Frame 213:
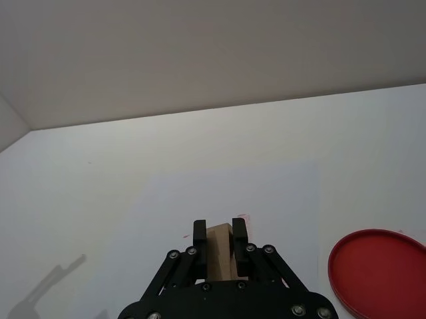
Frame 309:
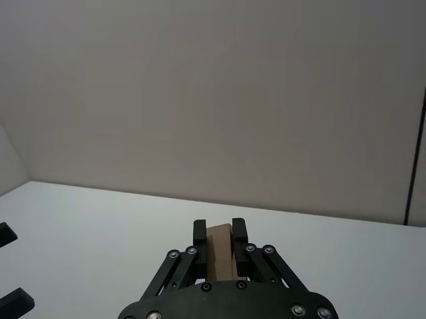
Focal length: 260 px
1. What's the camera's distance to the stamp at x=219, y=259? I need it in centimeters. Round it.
15
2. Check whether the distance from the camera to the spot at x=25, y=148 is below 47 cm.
no
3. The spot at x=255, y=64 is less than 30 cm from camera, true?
no
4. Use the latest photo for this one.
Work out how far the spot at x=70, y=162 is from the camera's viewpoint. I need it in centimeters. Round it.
67
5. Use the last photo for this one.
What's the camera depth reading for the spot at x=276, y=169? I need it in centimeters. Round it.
48
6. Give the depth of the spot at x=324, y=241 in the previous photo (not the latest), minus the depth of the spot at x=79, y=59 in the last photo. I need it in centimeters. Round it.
-28
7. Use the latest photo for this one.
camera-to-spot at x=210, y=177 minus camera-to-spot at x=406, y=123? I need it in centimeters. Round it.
17
